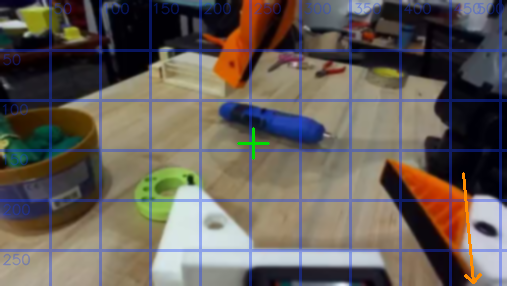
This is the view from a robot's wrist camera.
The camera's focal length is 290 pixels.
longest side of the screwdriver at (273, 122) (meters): 0.221
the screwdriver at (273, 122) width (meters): 0.045
